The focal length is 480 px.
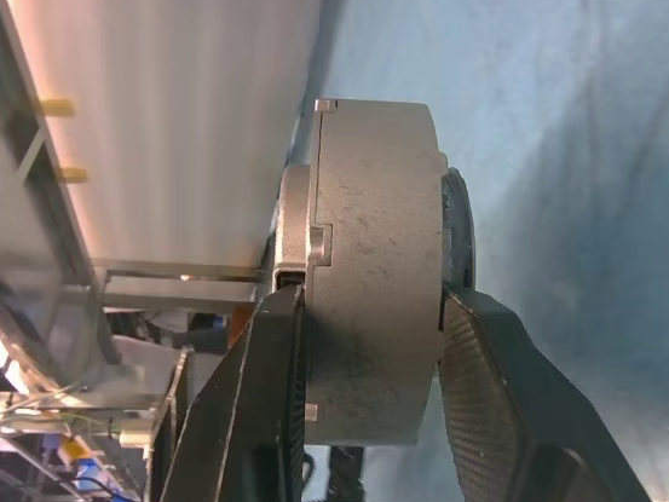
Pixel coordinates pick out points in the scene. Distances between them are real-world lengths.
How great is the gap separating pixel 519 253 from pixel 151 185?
0.884m

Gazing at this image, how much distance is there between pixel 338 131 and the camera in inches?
3.99

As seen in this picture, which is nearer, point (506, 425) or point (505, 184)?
point (506, 425)

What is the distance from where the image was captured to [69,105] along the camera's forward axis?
0.773 meters

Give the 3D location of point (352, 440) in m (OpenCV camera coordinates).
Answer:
(0.004, 0.040, 0.100)

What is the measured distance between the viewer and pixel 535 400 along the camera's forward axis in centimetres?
6.5

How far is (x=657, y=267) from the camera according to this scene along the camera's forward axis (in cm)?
12.3

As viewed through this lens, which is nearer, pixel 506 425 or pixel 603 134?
pixel 506 425

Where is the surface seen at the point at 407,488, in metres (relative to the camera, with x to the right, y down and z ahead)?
(0.039, 0.128, 0.260)

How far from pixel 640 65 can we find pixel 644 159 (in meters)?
0.027

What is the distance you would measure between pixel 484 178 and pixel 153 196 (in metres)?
0.875

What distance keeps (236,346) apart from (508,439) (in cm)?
4.1

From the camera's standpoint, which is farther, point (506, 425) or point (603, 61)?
point (603, 61)

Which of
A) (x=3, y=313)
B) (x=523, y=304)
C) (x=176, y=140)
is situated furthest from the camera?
(x=176, y=140)

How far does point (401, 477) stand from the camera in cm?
26.7

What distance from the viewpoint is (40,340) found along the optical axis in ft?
2.576

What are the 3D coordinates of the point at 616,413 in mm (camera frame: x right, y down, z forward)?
(76, 44, 131)

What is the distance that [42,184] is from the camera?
2.441 feet

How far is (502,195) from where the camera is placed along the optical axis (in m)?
0.196

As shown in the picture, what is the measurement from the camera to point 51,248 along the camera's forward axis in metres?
0.803

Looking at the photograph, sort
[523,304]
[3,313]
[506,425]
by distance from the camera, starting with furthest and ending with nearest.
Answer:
[3,313]
[523,304]
[506,425]

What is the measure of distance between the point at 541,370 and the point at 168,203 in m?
1.000

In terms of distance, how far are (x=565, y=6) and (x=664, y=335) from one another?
116 mm
